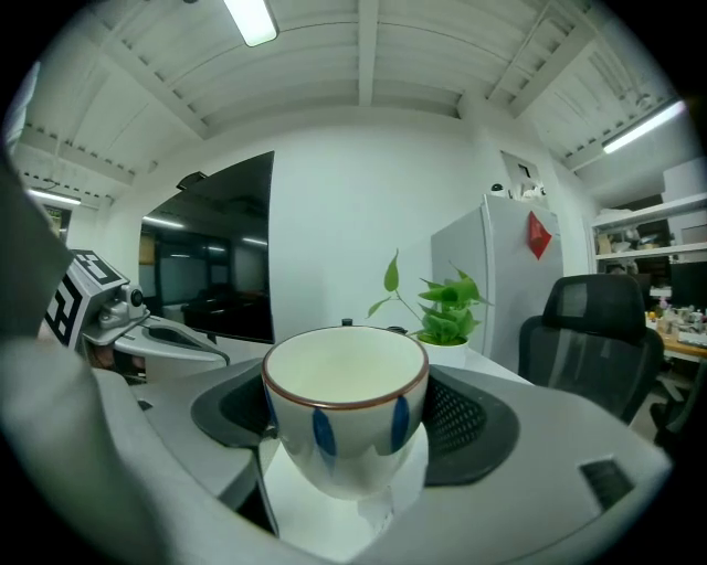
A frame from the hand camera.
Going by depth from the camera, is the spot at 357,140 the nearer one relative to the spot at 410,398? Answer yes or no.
no
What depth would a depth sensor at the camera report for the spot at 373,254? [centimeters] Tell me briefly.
103.5 cm, roughly.
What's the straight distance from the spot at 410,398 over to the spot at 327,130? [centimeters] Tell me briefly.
They're about 159.6 cm apart.
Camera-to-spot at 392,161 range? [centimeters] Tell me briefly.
It's about 103.5 cm away.
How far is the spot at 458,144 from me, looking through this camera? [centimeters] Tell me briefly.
Roughly 101.4 cm from the viewpoint.
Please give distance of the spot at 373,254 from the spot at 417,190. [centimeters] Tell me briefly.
55.9 cm or so.
